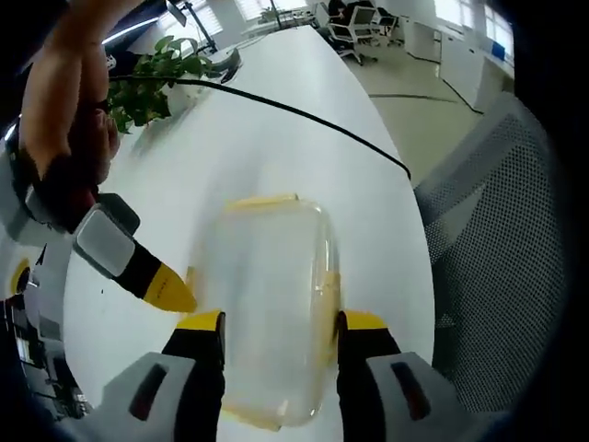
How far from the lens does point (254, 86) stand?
17.69 inches

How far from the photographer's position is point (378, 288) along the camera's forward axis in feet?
0.552

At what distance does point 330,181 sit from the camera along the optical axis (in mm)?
236

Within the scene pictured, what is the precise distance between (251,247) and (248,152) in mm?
169

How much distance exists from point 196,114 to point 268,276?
53.6 centimetres

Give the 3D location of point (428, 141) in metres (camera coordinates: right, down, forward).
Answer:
(1.096, -0.644, 1.153)

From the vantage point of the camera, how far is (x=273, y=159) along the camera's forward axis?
282 millimetres

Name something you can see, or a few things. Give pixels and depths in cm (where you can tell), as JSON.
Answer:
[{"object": "black cable", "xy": [304, 114]}, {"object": "white table", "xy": [276, 147], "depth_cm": 29.4}, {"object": "grey mesh chair", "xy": [497, 257]}, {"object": "clear plastic container", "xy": [271, 304]}, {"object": "potted plant", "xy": [147, 83]}]

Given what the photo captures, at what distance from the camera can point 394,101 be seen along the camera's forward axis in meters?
1.410

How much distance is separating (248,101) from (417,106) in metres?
1.812

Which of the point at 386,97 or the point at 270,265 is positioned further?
the point at 386,97

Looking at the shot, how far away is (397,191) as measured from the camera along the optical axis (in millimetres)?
206

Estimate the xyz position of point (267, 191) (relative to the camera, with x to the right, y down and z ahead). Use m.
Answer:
(-0.030, -0.043, 0.258)

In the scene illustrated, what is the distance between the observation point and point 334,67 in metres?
0.396

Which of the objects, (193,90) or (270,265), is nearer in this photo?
(270,265)

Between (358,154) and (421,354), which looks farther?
(358,154)

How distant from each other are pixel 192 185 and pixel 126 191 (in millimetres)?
340

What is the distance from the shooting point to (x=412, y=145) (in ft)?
3.875
